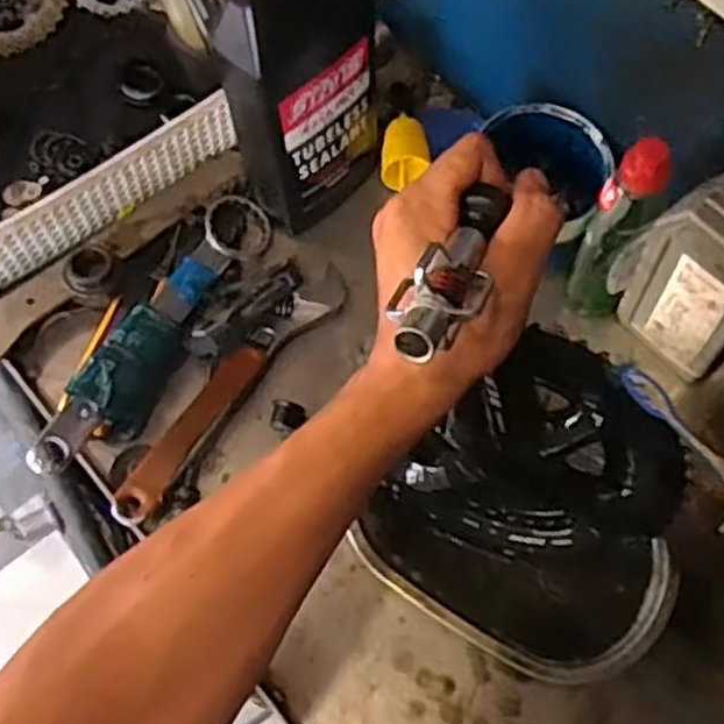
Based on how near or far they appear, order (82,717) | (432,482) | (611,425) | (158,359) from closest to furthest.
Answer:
(82,717)
(611,425)
(432,482)
(158,359)

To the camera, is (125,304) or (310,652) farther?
(125,304)

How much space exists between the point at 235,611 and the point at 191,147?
432mm

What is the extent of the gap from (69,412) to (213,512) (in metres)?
0.25

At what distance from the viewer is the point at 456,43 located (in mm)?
711

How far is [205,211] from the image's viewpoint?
688mm

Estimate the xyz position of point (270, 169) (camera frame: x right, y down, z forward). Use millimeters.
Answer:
(-66, -140, 634)

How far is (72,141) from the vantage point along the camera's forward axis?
28.65 inches

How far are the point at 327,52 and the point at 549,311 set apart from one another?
0.842 ft

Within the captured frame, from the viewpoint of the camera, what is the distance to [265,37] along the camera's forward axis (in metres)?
0.52

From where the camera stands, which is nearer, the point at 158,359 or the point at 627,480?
the point at 627,480

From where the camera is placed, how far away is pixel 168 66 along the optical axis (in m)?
0.74

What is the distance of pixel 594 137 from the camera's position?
62.8cm

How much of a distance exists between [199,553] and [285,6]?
33.4cm

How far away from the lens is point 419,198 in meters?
0.39

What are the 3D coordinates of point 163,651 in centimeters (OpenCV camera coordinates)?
(-7.7, 11.3, 34.9)

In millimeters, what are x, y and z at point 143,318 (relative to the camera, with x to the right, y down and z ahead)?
(-154, -31, 623)

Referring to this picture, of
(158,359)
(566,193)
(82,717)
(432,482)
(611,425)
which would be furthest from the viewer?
(566,193)

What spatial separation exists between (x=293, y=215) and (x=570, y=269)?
8.43 inches

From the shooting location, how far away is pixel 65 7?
0.77 m

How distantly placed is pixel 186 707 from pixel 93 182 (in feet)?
1.37

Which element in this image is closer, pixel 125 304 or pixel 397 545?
pixel 397 545

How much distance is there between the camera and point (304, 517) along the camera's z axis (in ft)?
1.23
